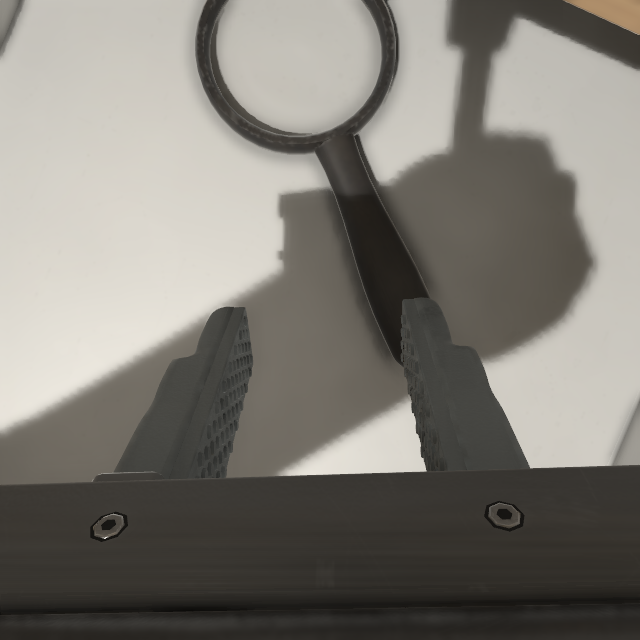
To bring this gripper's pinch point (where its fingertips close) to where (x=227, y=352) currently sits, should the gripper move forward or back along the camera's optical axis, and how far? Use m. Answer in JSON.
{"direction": "back", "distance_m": 0.028}

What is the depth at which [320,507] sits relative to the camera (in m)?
0.071

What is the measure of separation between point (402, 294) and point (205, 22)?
0.139 meters

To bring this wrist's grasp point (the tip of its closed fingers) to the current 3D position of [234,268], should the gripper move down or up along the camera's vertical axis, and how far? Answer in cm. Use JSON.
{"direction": "up", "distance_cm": 2.6}

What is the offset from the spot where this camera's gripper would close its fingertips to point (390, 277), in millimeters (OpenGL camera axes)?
(28, 21, -62)

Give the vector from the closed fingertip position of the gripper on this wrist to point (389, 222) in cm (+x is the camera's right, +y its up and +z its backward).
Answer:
(2.8, 4.5, -6.5)

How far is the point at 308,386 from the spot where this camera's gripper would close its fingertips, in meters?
0.084

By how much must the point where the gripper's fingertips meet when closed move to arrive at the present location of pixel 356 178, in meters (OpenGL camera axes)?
(0.014, 0.063, -0.064)

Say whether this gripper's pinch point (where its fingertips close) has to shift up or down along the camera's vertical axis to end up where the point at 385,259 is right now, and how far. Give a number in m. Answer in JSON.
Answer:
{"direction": "up", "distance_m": 0.029}

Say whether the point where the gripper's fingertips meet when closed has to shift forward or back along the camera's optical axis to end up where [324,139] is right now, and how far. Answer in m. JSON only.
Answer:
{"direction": "forward", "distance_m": 0.063}

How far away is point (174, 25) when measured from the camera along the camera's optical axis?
0.778 ft

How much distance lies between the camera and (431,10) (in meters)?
0.241

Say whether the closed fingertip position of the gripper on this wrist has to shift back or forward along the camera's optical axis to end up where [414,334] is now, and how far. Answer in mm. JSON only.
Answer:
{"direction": "back", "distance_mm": 26}

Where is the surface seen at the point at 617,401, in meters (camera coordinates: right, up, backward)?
(0.136, -0.037, -0.249)

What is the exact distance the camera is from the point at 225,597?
60 mm

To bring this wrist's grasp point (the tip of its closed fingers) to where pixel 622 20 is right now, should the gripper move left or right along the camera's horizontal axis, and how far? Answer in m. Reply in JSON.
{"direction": "right", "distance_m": 0.057}

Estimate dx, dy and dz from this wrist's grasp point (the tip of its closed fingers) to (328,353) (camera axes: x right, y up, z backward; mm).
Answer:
(2, -11, -79)

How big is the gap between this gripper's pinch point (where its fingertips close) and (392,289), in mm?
70

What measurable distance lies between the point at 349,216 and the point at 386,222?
1.6 cm
